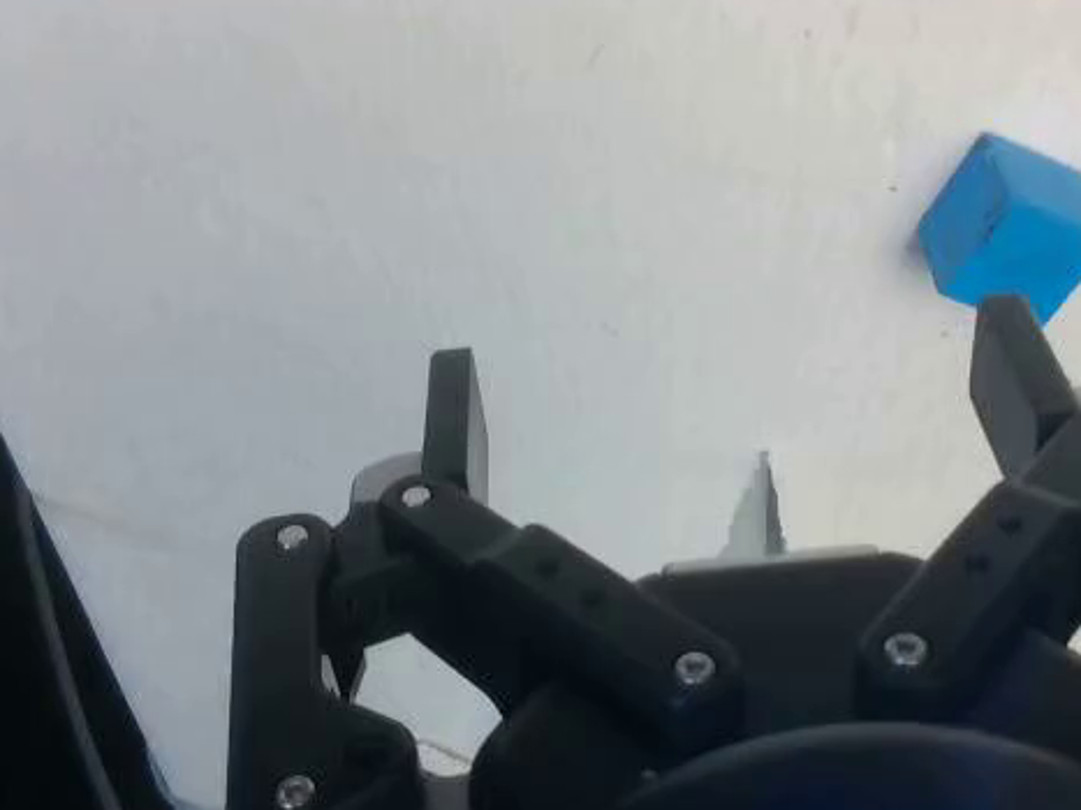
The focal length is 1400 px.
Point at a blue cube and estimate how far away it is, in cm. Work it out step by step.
Location: (1015, 225)
Opposite edges: (966, 301), (1062, 165)
Size in pixels = sqrt((1062 - 966)^2 + (301 - 165)^2) = 166 px
True size: about 6.8 cm
Distance = focal length * true size / size in pixels = 1400 * 6.8 / 166 = 57.3 cm
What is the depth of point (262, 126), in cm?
57.4
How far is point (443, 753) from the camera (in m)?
0.88
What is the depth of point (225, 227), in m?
0.61
